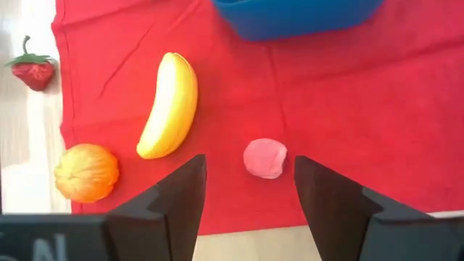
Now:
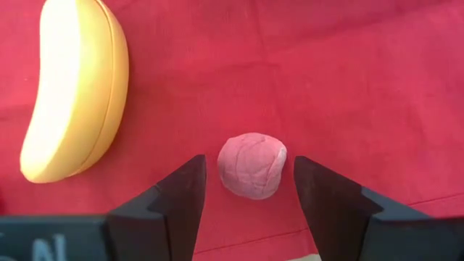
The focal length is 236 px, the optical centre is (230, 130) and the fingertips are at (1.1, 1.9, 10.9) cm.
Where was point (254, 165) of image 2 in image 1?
[264, 157]
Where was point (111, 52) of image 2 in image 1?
[190, 89]
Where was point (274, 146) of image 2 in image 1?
[277, 146]
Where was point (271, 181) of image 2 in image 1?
[275, 167]
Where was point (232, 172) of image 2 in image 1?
[251, 160]
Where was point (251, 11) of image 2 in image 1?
[271, 63]
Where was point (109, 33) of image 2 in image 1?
[189, 79]
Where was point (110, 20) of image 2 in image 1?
[190, 72]
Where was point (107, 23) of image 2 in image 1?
[189, 74]
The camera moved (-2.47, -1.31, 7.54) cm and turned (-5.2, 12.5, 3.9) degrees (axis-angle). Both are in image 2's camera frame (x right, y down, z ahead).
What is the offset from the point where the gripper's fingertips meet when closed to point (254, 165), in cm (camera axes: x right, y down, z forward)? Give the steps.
In image 1: (264, 157)
Lens distortion: small
With the camera's turn undone = (264, 157) rotated by (5.2, -12.5, -3.9) degrees = (213, 135)
Parallax in x = 213 - 254 = -41 px
Pixels from centre = 213 - 230 = -17 px
Depth = (focal length * move right - pixels from centre * move ahead) / parallax = (236 * (-2.47) - (-17) * 7.54) / (-41) = (-582.92 - (-128.18)) / (-41) = -454.74 / (-41) = 11.1 cm
Right of the camera = (x - centre x) * depth / focal length = (254 - 230) * 11.1 / 236 = 1.1 cm
Down from the camera = (y - centre y) * depth / focal length = (165 - 130) * 11.1 / 236 = 1.6 cm
Offset = (right, down, depth) - fingertips = (1.1, 1.6, 11.1) - (1.1, 1.9, 10.9) = (0.0, -0.3, 0.2) cm
If I closed now, would that point be between the fingertips? yes
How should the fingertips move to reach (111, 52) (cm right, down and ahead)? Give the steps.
In image 1: (190, 89)
Lens distortion: small
With the camera's turn undone = (190, 89) rotated by (5.2, -12.5, -3.9) degrees = (129, 68)
Parallax in x = 129 - 111 = 18 px
Pixels from centre = 129 - 230 = -101 px
Depth = (focal length * move right - pixels from centre * move ahead) / parallax = (236 * (-2.47) - (-101) * 7.54) / 18 = (-582.92 - (-761.54)) / 18 = 178.62 / 18 = 9.9 cm
Right of the camera = (x - centre x) * depth / focal length = (111 - 230) * 9.9 / 236 = -5.0 cm
Down from the camera = (y - centre y) * depth / focal length = (52 - 130) * 9.9 / 236 = -3.3 cm
Offset = (right, down, depth) - fingertips = (-5.0, -3.3, 9.9) - (1.1, 1.9, 10.9) = (-6.1, -5.2, -1.0) cm
If I closed now, would that point be between the fingertips? no
